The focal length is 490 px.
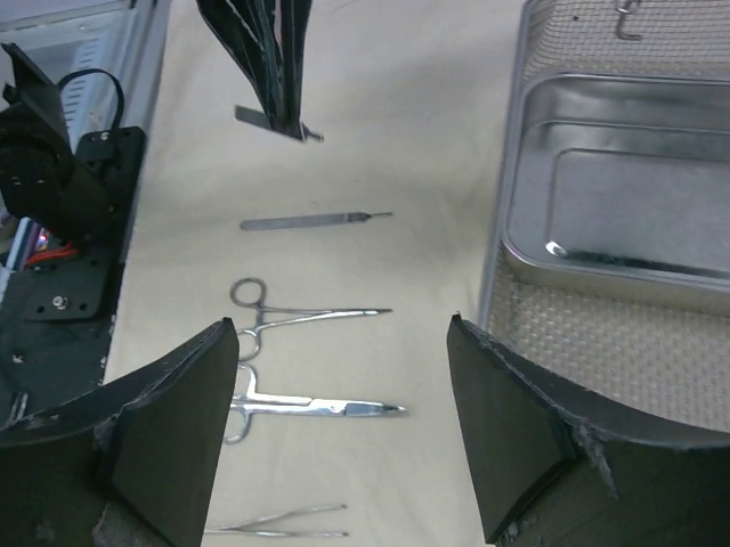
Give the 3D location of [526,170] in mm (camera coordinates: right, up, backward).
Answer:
(122, 78, -379)

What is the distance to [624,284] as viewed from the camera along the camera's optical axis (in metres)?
0.305

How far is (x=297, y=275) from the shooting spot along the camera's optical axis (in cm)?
38.0

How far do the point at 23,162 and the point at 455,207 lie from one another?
307 mm

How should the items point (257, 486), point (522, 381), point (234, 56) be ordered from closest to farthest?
point (522, 381), point (234, 56), point (257, 486)

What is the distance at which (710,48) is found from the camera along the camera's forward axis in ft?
1.190

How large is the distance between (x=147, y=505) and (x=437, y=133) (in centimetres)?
38.1

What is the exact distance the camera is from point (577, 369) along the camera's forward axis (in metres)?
0.317

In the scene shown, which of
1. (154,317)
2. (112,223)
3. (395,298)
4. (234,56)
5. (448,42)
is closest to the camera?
(234,56)

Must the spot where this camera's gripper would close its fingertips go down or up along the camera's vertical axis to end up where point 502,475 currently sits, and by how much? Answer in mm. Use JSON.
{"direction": "down", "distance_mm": 23}

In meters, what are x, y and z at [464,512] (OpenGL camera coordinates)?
(0.059, -0.141, -0.292)

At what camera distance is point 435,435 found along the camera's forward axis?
314mm

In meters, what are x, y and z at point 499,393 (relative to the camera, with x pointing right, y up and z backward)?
(0.027, -0.025, -0.101)

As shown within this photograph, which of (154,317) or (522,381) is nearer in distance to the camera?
(522,381)

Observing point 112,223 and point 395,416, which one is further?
point 112,223

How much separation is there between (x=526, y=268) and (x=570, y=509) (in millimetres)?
260

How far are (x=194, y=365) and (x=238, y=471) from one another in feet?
0.822

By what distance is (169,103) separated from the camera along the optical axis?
0.480 meters

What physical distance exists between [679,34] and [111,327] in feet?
1.607

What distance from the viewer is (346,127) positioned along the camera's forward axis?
43.3 centimetres

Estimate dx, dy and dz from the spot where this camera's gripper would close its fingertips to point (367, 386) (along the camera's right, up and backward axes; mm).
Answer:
(9, -60, -185)

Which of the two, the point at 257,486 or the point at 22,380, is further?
the point at 22,380

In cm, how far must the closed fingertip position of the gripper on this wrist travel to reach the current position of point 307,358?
20.8

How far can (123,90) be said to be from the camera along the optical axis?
0.506 metres

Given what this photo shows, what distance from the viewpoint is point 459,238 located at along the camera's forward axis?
370 millimetres

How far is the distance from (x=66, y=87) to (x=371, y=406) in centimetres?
48.5

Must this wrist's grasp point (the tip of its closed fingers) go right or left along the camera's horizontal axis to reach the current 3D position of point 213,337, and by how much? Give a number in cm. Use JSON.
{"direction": "left", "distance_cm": 3.1}
